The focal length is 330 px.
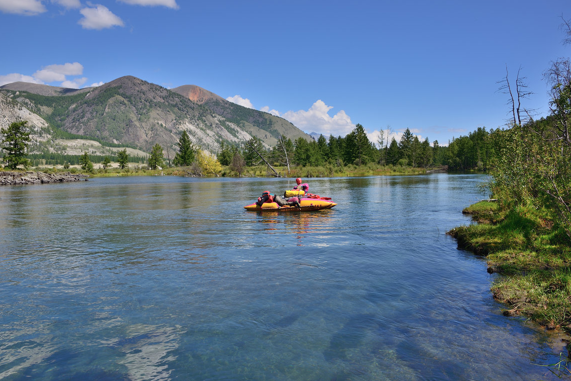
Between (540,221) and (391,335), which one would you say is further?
(540,221)

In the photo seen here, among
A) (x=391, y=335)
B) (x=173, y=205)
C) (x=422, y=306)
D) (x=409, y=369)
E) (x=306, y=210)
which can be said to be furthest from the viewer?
(x=173, y=205)

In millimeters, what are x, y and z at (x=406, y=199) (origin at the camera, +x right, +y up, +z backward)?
(12194, -873, -33269)

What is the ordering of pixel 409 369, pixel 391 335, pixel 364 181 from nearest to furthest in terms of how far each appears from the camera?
pixel 409 369 < pixel 391 335 < pixel 364 181

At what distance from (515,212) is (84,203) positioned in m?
34.2

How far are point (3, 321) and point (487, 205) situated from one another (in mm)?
23925

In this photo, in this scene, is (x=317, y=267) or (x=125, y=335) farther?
(x=317, y=267)

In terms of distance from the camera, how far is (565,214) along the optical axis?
398 inches

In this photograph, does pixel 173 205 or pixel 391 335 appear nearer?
pixel 391 335

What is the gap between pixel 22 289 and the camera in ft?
31.8

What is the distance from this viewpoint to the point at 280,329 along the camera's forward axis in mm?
7142

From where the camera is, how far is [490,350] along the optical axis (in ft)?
20.2

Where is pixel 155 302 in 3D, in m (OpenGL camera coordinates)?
(-3.36, -2.90, -8.62)

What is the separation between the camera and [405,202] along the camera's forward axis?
100 feet

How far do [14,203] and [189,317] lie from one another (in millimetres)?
33551

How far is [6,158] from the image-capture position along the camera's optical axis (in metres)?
73.2

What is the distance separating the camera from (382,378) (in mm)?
5388

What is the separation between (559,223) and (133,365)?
40.2 ft

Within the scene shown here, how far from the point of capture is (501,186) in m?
17.0

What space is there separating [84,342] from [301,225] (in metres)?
14.8

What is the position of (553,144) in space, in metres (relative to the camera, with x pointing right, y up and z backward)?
(9.91, 1.70, -12.18)

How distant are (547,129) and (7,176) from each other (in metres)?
79.4

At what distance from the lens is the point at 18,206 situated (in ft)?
96.9
